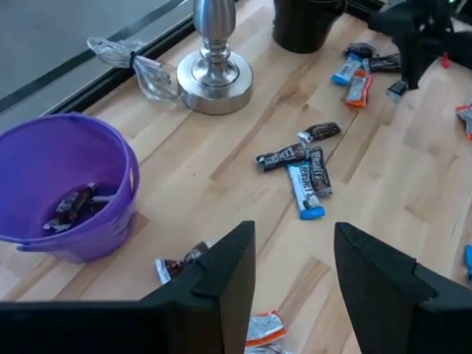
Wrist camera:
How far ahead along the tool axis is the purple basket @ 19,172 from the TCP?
The fingertips would draw level with the purple basket after a forward move of 231 mm.
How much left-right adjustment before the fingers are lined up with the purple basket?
The horizontal offset in the image from the tool tip to the purple basket is 284 mm to the left.
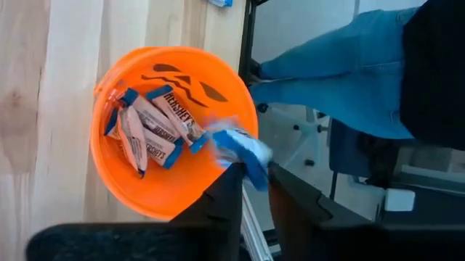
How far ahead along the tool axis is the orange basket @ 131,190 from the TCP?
The fingertips would draw level with the orange basket @ 131,190 after a forward move of 66 mm.
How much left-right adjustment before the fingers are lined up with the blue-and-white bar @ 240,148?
The horizontal offset in the image from the tool tip to the blue-and-white bar @ 240,148 is 7 mm to the left.
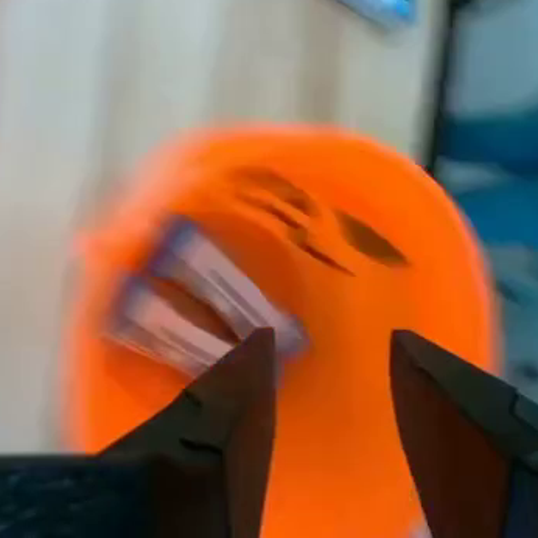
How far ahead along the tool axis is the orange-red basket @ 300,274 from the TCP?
The fingertips would draw level with the orange-red basket @ 300,274 after a forward move of 143 mm.
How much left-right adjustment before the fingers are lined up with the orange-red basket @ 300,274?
The horizontal offset in the image from the tool tip to the orange-red basket @ 300,274 is 5 mm to the left.
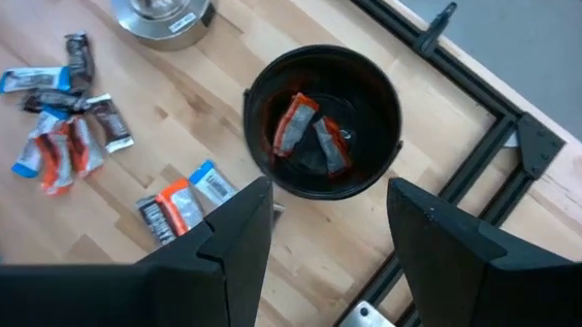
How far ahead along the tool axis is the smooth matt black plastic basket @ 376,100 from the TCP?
The fingertips would draw level with the smooth matt black plastic basket @ 376,100 after a forward move of 261 mm.
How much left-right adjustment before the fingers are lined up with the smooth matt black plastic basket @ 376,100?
The horizontal offset in the image from the tool tip to the smooth matt black plastic basket @ 376,100 is 63 mm to the right.
